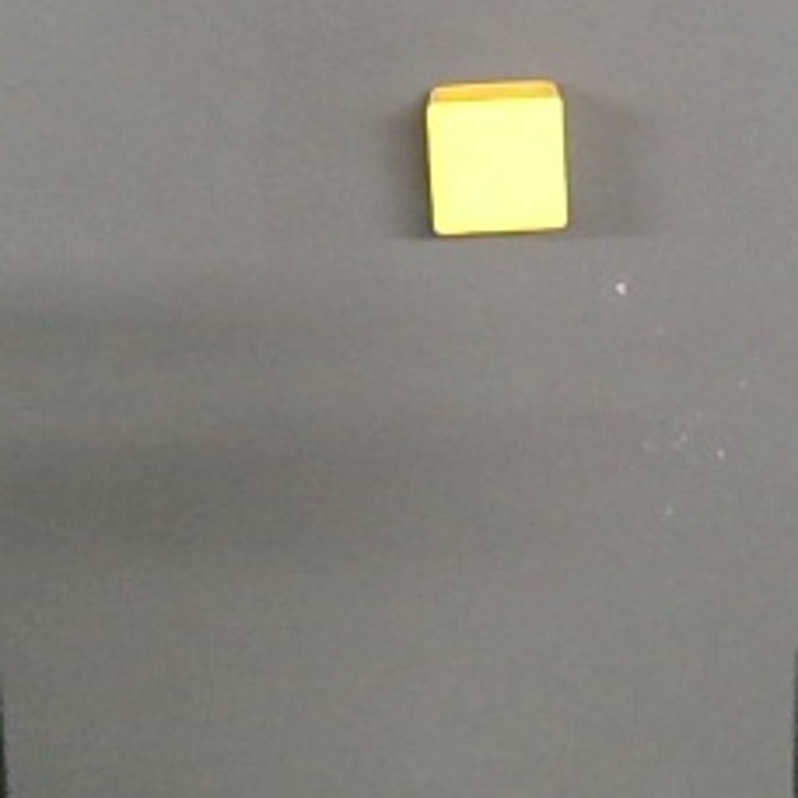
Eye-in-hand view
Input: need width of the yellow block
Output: Around 4.9 cm, I'd say.
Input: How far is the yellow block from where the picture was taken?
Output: Estimated at 50.0 cm.
